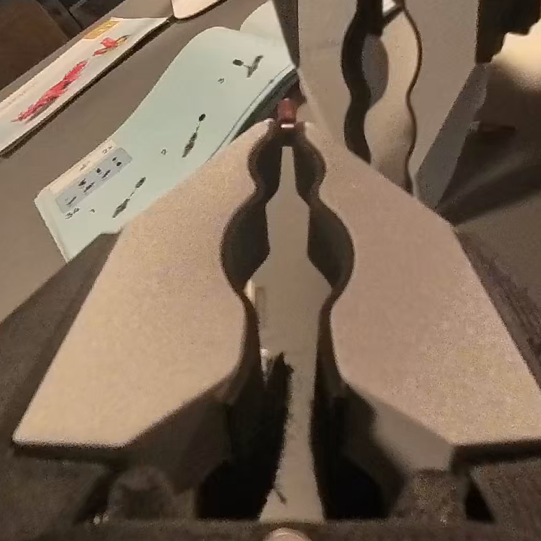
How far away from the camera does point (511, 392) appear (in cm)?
7.2

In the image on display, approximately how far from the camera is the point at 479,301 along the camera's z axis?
0.08 m

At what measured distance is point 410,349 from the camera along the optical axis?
7.7cm

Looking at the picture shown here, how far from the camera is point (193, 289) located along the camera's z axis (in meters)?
0.09

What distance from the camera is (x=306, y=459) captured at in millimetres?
184
